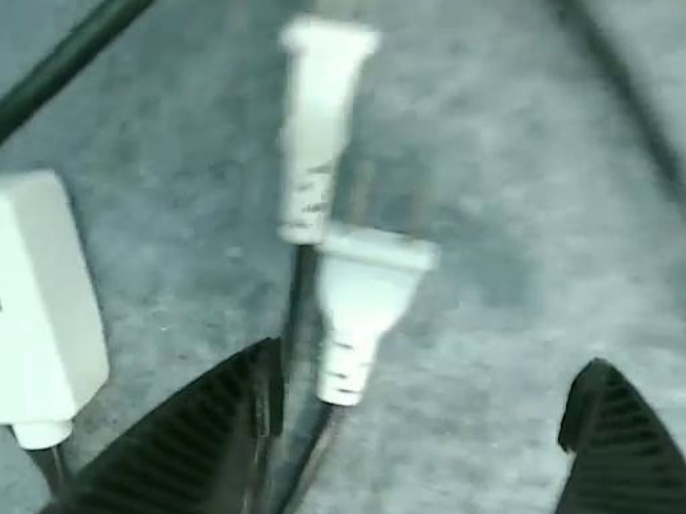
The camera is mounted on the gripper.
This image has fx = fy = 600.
distance from camera to the grey carpet seen at (x=525, y=125)? Tell me briefly.
=> 11.9 cm or so.
distance from camera to the spot at pixel (x=492, y=64)? Tell me briefly.
=> 11.5 cm or so.
distance from camera to the spot at pixel (x=590, y=302)? Tell me briefly.
=> 13.1 cm or so.
distance from camera to the spot at pixel (x=480, y=31)? Tell me briefly.
=> 11.3 cm or so.
distance from camera to the spot at pixel (x=220, y=333)? Tell me briefly.
=> 13.6 cm or so.
distance from camera to the spot at pixel (x=638, y=310)? Tell me briefly.
=> 13.2 cm or so.
Guess how far the spot at pixel (x=21, y=438) is from the lens. Tell me briefly.
=> Approximately 13.9 cm.
Please report the distance between the lens and the spot at pixel (x=550, y=328). Tell me briefly.
=> Its depth is about 13.4 cm.
